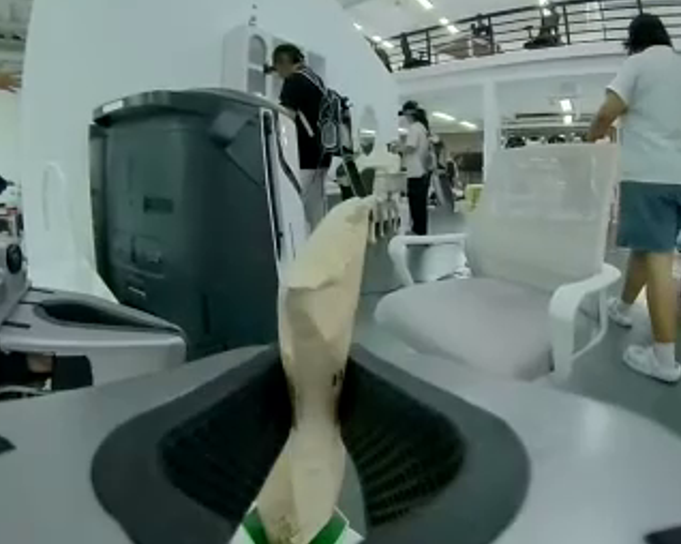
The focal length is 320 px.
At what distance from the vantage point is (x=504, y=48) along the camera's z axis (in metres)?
4.415

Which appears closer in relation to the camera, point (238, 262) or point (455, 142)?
point (238, 262)

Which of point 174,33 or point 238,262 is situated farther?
point 174,33

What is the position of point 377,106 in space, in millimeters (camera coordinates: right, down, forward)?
(475, -1926, 3463)

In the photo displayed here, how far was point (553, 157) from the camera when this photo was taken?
2.744 feet

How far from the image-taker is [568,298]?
56.5 centimetres

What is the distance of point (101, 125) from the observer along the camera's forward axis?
889 millimetres

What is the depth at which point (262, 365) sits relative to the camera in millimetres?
100

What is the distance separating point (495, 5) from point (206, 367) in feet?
26.904

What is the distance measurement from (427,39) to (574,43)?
2.604 m

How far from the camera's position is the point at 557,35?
3.689 m

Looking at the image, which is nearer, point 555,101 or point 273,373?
point 273,373

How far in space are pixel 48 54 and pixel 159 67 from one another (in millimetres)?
1082

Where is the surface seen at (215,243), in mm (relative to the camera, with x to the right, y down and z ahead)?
(-371, -75, 924)

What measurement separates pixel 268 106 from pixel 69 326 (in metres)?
1.038

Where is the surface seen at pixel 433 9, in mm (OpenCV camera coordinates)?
(2260, -5691, 5583)

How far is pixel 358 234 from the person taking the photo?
3.94 inches

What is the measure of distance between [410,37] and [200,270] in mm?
6380

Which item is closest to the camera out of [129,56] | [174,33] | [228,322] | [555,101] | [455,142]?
[228,322]

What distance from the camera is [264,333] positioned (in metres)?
1.180

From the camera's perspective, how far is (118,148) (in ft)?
2.887

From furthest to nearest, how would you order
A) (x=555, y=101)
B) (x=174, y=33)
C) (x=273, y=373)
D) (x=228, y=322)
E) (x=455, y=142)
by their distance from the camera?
1. (x=455, y=142)
2. (x=555, y=101)
3. (x=174, y=33)
4. (x=228, y=322)
5. (x=273, y=373)

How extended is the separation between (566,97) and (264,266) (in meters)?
6.365
